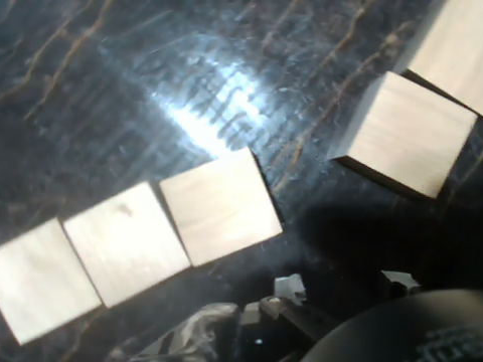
1. Check whether the width of the tan block at (128, 246) is under 0.08 metres.
yes
